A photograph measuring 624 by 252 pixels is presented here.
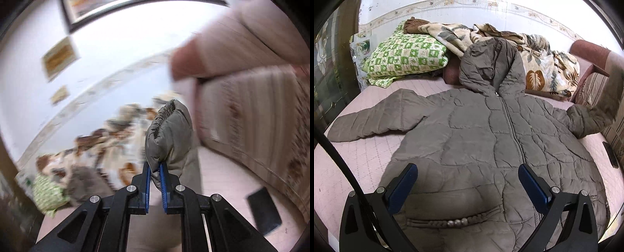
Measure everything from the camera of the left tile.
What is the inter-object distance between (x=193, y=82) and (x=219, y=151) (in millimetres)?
354

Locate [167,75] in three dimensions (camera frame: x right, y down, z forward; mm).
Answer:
(105, -415, 775)

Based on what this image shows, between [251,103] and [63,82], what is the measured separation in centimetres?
107.2

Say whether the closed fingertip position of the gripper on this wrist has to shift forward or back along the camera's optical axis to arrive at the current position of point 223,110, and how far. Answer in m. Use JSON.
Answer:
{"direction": "forward", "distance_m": 0.254}

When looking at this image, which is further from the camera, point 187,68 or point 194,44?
point 187,68

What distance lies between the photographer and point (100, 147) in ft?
2.044

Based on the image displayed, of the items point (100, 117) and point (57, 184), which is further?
point (100, 117)

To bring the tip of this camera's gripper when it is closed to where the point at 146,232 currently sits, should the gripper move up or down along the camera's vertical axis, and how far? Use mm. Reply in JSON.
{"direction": "down", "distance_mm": 276}

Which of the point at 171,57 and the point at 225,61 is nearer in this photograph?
the point at 225,61

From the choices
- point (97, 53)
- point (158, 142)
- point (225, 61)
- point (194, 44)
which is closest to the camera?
point (158, 142)

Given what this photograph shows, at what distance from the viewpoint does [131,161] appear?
55.4cm

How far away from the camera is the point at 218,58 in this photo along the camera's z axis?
31.5 cm

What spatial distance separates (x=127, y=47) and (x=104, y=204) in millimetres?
904

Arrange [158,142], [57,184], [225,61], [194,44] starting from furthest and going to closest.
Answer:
[57,184] > [194,44] > [225,61] > [158,142]

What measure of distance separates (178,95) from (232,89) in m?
0.327

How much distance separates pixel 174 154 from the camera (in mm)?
117

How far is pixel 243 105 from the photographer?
0.930 ft

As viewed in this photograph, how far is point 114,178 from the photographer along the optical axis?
1.832 ft

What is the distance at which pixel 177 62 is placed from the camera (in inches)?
23.63

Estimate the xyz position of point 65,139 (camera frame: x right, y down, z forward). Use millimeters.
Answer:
(-692, 48, 755)

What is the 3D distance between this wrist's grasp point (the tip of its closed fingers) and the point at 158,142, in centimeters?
3.1

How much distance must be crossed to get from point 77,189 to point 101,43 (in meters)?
0.955

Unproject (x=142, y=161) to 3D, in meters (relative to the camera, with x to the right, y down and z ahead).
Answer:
(-0.052, 0.126, 0.537)

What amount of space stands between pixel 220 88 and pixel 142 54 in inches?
23.93

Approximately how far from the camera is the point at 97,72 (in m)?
0.684

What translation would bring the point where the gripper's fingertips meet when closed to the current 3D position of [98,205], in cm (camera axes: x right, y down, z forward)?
(-3.3, 0.6, -7.4)

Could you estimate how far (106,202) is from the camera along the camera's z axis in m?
0.063
